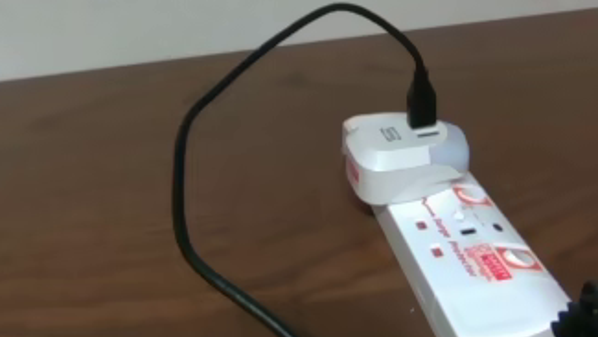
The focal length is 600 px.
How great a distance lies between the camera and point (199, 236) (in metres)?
0.379

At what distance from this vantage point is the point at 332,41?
62.8cm

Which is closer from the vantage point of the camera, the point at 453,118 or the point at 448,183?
the point at 448,183

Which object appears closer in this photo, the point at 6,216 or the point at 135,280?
the point at 135,280

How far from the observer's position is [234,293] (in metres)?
0.335

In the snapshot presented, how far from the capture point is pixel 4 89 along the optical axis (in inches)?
22.28

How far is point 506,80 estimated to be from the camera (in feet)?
1.766

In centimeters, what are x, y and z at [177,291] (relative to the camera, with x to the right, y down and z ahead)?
(-6.9, 7.0, 34.0)

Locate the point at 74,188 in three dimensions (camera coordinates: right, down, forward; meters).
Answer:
(-0.164, 0.015, 0.426)

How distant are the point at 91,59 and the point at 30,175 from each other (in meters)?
0.186

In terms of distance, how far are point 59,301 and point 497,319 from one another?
0.233m

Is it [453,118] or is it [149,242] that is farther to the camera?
[453,118]

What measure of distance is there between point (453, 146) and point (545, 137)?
0.463 ft

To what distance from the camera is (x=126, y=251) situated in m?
0.369

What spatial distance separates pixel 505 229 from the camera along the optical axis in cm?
33.9

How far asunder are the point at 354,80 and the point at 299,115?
3.19 inches

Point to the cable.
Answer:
[194,256]

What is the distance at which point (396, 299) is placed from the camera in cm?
33.0

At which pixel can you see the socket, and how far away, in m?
[466,255], 0.321 m
